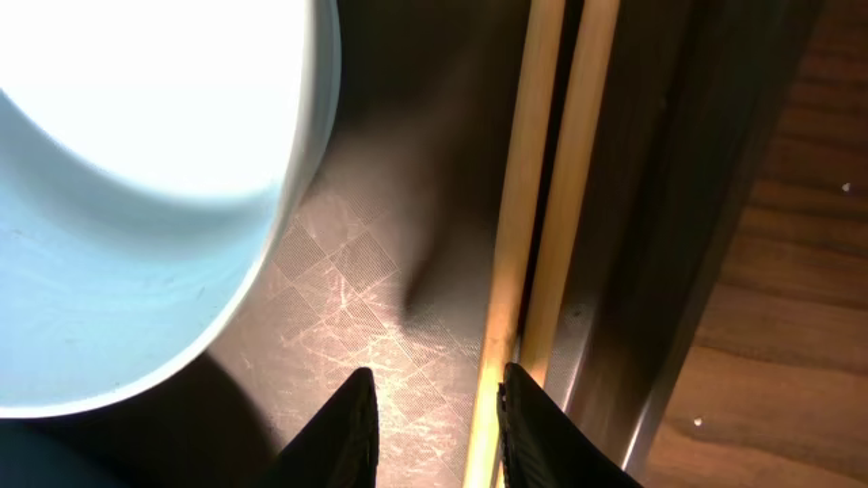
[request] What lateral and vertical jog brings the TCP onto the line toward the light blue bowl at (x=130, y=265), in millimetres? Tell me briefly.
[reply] Approximately 67 mm to the left and 26 mm up.
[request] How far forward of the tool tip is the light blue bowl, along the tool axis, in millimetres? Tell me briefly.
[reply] About 14 mm along the axis.
